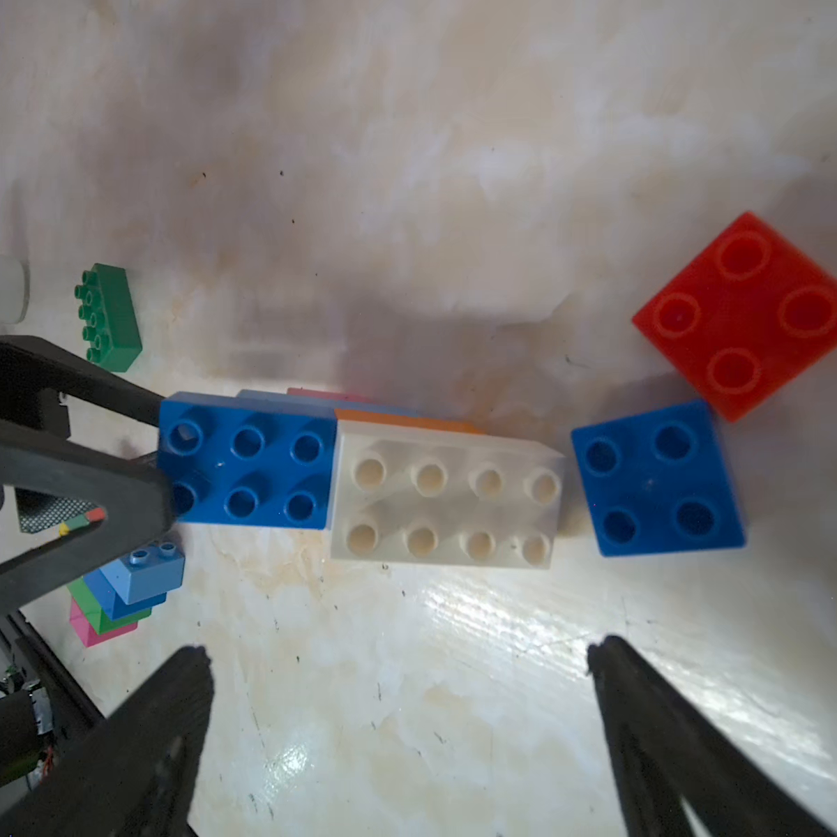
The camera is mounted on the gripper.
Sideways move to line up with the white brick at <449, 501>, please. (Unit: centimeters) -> right: 1.2 centimeters
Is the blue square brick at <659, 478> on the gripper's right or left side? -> right
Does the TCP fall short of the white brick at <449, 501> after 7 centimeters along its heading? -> no
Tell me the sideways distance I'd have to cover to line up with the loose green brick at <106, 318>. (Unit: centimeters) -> left: 20.8 centimeters
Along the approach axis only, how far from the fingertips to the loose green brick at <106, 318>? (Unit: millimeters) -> 251 millimeters
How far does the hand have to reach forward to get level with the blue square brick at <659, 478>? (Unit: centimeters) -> 3.6 centimeters
